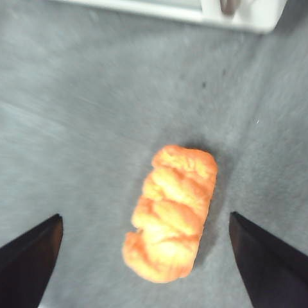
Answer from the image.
To grasp the bread at pixel (x=171, y=212), the jaws have to slide right.
